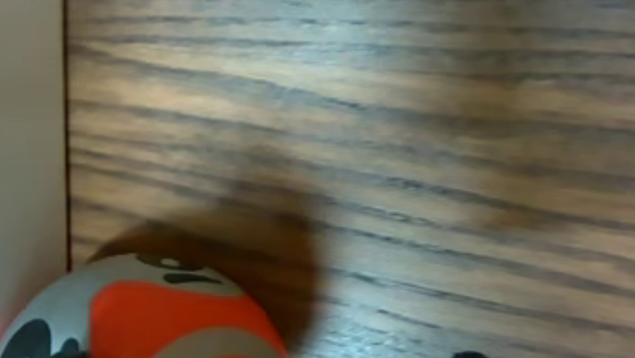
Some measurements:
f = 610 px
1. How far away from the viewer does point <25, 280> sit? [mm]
127 millimeters.
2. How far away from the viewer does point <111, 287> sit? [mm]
110 millimeters.
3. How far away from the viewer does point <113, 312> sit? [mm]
104 millimeters.
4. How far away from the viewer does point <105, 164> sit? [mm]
129 millimeters.
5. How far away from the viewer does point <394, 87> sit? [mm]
114 millimeters.
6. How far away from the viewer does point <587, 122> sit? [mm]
111 millimeters.
